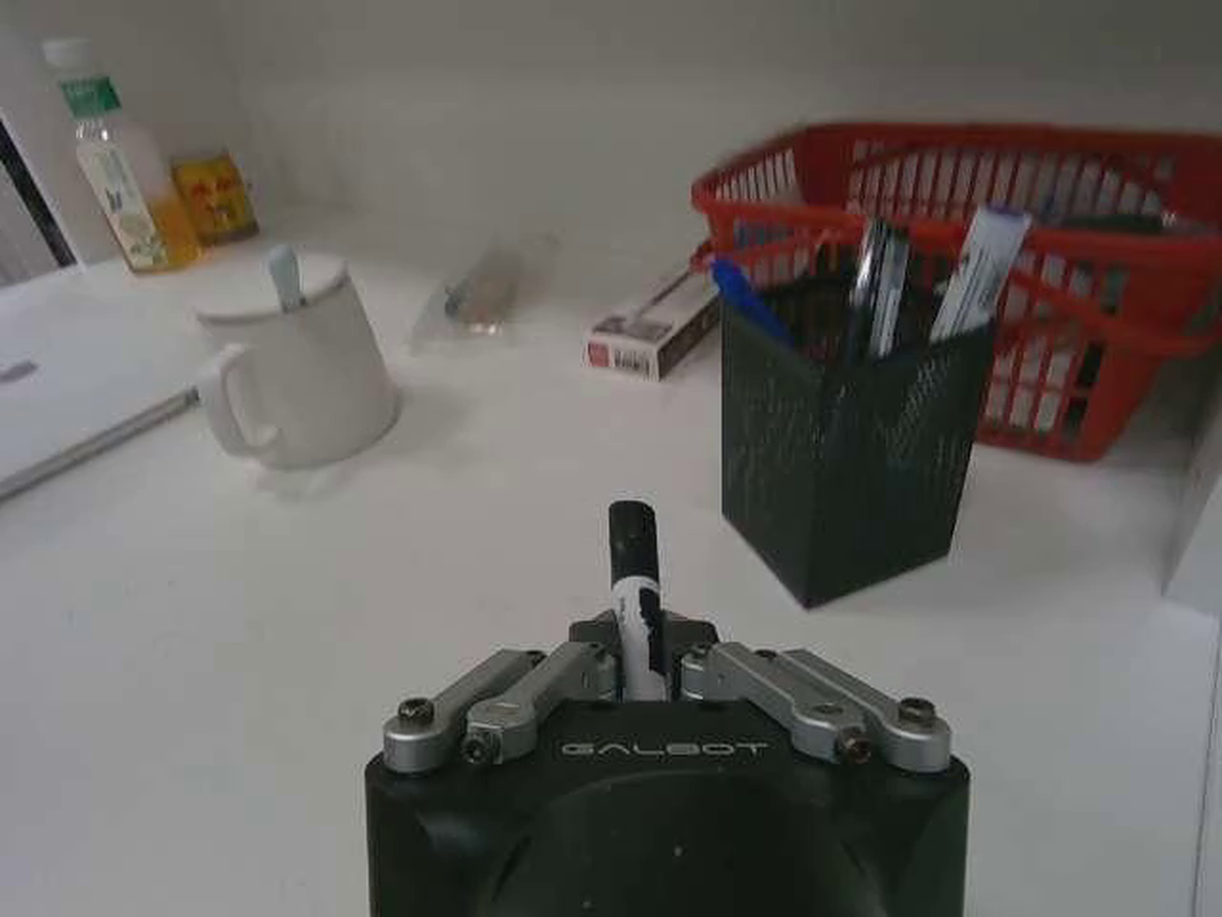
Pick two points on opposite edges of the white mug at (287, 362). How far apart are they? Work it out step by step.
Physical size ≈ 10.0 cm
Edges: (200, 399), (371, 328)
Apparent size = √((371 − 200)² + (399 − 328)²) = 185 px
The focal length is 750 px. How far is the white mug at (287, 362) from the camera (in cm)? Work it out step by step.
Distance from the camera = focal length × physical size / apparent size = 750 × 10.0 / 185 = 40.5 cm
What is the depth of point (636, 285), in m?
0.59
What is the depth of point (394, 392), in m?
0.46
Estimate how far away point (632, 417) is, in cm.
43.2
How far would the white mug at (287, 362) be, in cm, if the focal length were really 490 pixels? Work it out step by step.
Distance from the camera = focal length × physical size / apparent size = 490 × 10.0 / 185 = 26.5 cm
